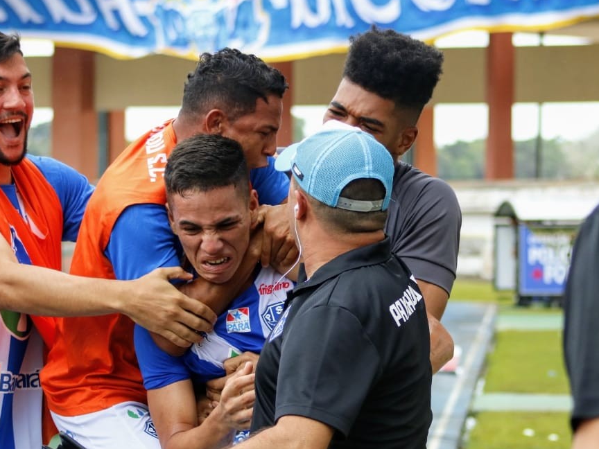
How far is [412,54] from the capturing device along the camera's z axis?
3.54 m

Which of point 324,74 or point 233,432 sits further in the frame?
point 324,74

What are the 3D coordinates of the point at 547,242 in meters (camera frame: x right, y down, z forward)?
(4.54, 0.32, 18.61)

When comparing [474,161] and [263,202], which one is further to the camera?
[474,161]

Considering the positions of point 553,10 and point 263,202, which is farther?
point 553,10

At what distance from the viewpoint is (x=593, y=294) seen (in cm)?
171

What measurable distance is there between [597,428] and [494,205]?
2441cm

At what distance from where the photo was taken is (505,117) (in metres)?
26.4

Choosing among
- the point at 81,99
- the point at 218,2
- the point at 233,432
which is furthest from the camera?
the point at 81,99

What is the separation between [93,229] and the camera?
3346mm

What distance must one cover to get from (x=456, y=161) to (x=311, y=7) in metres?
47.1

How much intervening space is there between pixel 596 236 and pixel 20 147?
2513mm

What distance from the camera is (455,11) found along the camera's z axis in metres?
17.6

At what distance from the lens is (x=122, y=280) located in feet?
10.5

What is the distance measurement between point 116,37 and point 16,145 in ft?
56.9

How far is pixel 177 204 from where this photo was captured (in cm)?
312

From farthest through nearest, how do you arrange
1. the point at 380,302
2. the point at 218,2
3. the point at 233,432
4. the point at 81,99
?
1. the point at 81,99
2. the point at 218,2
3. the point at 233,432
4. the point at 380,302

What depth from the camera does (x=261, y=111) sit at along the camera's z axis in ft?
11.2

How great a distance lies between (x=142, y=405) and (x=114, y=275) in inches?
18.0

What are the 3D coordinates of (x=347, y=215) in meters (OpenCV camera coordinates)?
(0.12, -0.02, 2.64)

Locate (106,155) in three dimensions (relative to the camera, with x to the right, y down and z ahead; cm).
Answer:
(-571, -204, 3048)

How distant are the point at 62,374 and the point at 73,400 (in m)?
0.11

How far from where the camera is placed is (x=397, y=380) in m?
2.62
